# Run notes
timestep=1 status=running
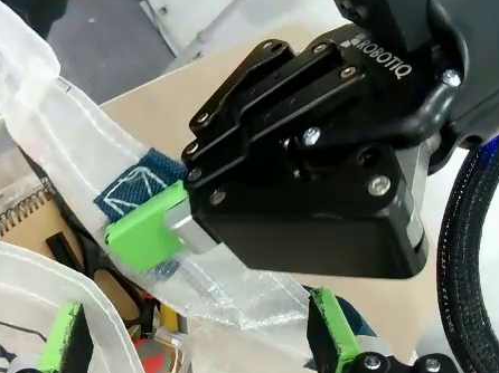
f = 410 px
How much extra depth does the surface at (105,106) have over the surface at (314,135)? Seen from the camera, the surface at (105,106) lies further off than the surface at (314,135) by about 287mm.
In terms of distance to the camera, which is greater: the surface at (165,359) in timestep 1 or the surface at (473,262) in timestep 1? Depth comparison of the surface at (165,359) in timestep 1 and the surface at (473,262) in timestep 1: the farther is the surface at (165,359) in timestep 1.
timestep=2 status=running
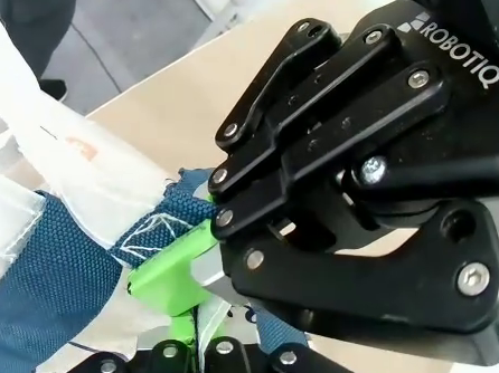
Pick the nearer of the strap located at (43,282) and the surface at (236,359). Comparing the strap located at (43,282) with the surface at (236,359), the nearer to the camera is the surface at (236,359).
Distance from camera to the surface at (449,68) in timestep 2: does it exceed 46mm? Yes
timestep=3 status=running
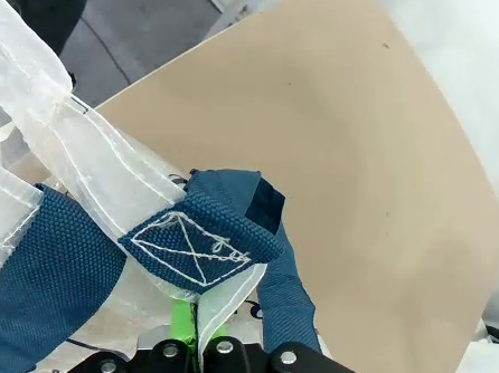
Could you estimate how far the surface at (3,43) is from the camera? From the viewpoint of this photo, the surface at (3,43) is 85mm away.
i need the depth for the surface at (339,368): The scene depth at the surface at (339,368) is 98mm.
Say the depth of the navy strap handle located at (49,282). The estimated depth of the navy strap handle located at (49,282) from the camera is 116mm.
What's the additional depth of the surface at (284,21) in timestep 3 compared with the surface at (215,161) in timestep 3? Behind the surface at (215,161) in timestep 3, at a greater camera distance, sits the surface at (284,21) in timestep 3, by 99mm.
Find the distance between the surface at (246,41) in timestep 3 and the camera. From where the picture was taken, the surface at (246,41) in timestep 3 is about 462mm away.
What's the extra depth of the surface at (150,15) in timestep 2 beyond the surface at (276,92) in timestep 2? Relative to the surface at (276,92) in timestep 2, the surface at (150,15) in timestep 2 is further back by 1416mm.
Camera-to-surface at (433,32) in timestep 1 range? Measured from the camera, the surface at (433,32) in timestep 1 is 110mm away.
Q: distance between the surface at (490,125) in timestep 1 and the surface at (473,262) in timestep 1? The estimated distance from the surface at (473,262) in timestep 1 to the surface at (490,125) in timestep 1 is 84mm.
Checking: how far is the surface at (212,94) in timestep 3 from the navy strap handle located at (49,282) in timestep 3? The surface at (212,94) in timestep 3 and the navy strap handle located at (49,282) in timestep 3 are 333mm apart.
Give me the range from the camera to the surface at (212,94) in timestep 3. Seen from the camera, the surface at (212,94) in timestep 3 lies at a depth of 422mm.
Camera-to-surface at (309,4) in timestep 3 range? Looking through the camera, the surface at (309,4) in timestep 3 is about 538mm away.
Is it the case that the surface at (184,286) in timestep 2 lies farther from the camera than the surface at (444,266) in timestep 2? Yes
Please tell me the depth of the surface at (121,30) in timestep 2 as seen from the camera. The surface at (121,30) in timestep 2 lies at roughly 1449mm from the camera.
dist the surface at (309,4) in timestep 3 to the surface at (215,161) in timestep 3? From the surface at (309,4) in timestep 3 to the surface at (215,161) in timestep 3 it is 297mm.
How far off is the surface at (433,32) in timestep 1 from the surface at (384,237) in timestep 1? The direct distance between the surface at (384,237) in timestep 1 and the surface at (433,32) in timestep 1 works out to 65mm.
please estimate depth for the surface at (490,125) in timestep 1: The surface at (490,125) in timestep 1 appears at a camera distance of 121mm.
